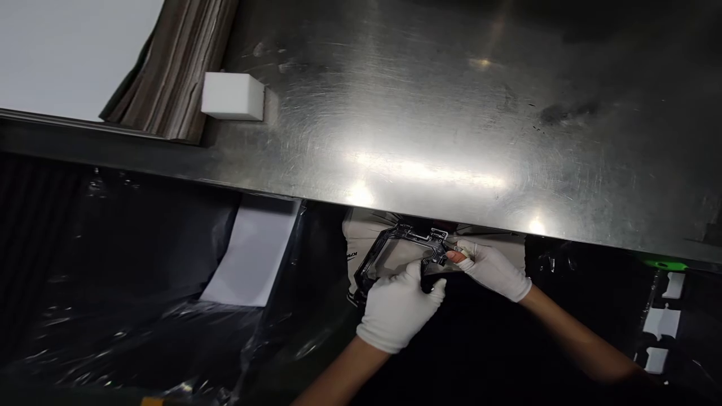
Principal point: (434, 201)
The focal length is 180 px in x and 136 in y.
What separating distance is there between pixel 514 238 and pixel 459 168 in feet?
1.022

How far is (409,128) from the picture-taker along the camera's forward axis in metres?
0.239

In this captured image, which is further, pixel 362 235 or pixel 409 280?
pixel 362 235

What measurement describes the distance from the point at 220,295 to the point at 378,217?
0.683 meters

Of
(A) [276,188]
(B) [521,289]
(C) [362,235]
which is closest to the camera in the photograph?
(A) [276,188]

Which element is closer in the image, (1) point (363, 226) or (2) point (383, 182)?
(2) point (383, 182)

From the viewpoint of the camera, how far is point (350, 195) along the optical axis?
0.233 meters

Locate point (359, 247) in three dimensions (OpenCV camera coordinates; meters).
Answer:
(-0.171, 0.139, 0.417)

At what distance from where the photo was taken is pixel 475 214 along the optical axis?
9.60 inches

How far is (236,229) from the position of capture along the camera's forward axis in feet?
1.957

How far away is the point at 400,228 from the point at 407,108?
0.845 feet

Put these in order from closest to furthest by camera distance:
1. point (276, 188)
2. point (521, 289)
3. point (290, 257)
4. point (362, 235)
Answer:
point (276, 188)
point (521, 289)
point (290, 257)
point (362, 235)

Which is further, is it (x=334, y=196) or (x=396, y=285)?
(x=396, y=285)

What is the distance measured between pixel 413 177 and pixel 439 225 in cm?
24.8

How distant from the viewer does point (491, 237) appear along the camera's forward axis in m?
0.423

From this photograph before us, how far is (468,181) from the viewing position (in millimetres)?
243

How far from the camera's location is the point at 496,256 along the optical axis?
0.290 meters

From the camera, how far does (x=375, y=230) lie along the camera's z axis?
0.419 meters

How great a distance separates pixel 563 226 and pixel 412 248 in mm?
293

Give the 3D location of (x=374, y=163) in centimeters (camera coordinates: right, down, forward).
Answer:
(-7.7, -6.4, 23.6)

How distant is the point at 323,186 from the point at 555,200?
1.011ft

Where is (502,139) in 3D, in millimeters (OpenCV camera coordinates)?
(91, -110, 247)

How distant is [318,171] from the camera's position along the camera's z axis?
0.758 ft
